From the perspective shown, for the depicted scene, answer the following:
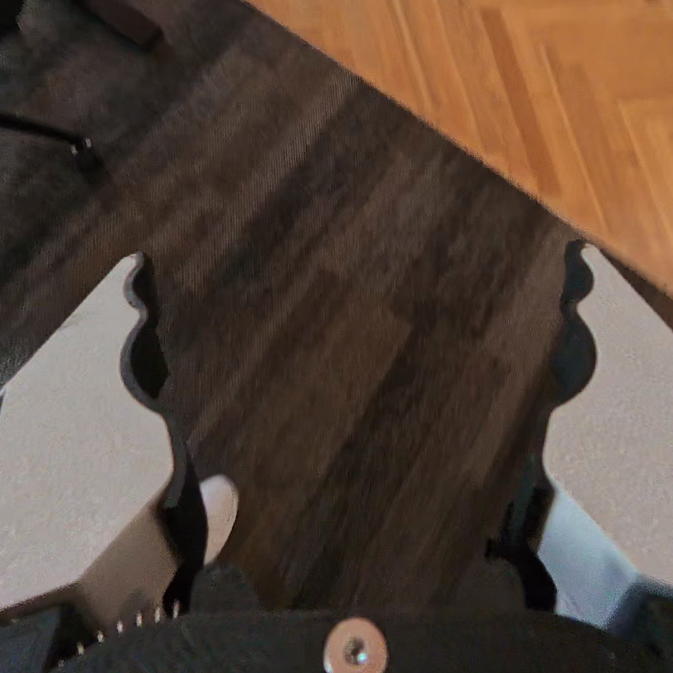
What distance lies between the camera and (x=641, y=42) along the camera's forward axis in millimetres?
1487

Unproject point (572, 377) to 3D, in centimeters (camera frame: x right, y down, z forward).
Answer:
(4.2, 0.6, 9.3)

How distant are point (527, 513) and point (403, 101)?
4.641 feet

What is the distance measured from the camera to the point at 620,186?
1.383 meters

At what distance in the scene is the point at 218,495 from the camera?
1.083 meters

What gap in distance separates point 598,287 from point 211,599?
90 mm

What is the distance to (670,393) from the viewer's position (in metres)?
0.083

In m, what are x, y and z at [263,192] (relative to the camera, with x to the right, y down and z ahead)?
(-0.167, -0.350, 1.229)

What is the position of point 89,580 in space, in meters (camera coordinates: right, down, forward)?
(-0.028, 0.027, 0.065)

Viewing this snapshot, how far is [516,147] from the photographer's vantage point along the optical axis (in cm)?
135.2

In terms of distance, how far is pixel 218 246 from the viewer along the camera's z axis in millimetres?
1193

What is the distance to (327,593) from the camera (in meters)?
1.108

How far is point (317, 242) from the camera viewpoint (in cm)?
122.8

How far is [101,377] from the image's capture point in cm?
9.2
